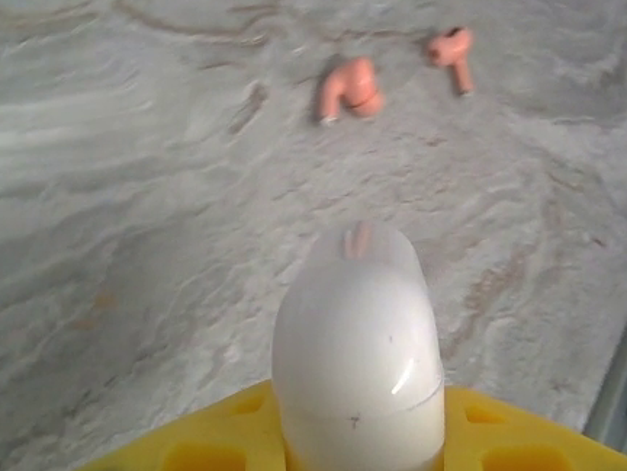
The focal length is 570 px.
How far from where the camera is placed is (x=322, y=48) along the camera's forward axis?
21.6 cm

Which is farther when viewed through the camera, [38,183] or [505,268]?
[505,268]

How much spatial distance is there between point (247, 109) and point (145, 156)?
0.040 meters

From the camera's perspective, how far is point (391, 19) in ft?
0.803

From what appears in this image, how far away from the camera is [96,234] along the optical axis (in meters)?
0.150

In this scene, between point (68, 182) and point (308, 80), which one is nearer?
point (68, 182)

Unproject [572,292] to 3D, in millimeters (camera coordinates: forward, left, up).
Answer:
(278, -130, -29)

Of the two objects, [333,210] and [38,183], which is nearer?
[38,183]

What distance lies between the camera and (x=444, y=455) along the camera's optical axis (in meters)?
0.068

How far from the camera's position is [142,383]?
0.149 m

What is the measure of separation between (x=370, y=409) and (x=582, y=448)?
0.027m

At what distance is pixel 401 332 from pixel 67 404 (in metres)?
0.101

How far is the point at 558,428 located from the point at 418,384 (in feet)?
0.071

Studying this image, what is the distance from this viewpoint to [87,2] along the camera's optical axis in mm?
164

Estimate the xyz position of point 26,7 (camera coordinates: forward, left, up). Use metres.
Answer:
(0.154, 0.076, 0.061)

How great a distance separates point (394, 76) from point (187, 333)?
139 mm

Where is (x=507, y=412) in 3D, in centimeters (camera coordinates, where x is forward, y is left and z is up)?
(7.8, -2.7, -2.4)

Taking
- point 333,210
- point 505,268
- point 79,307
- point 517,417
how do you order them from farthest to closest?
1. point 505,268
2. point 333,210
3. point 79,307
4. point 517,417

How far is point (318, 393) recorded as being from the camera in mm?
66

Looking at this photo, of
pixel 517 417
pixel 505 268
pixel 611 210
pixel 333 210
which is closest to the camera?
pixel 517 417

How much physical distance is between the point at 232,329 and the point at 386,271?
10.1 centimetres

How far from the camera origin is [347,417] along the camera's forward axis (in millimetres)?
64

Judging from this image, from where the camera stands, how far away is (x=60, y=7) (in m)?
0.159
